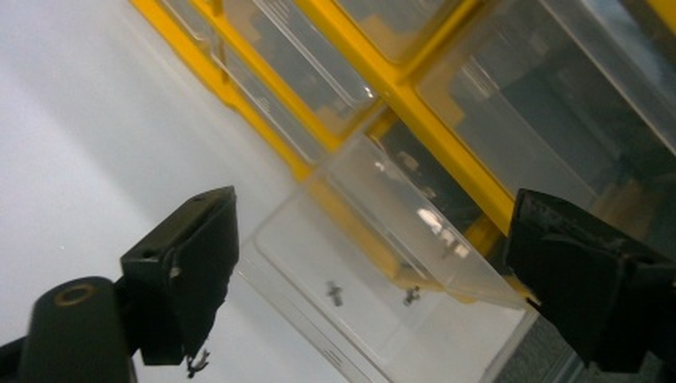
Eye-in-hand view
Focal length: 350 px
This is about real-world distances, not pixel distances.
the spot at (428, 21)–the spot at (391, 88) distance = 32mm.
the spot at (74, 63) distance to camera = 315mm.
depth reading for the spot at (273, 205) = 338mm.
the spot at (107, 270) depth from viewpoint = 295mm.
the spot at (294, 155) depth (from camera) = 325mm.
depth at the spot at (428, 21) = 116mm.
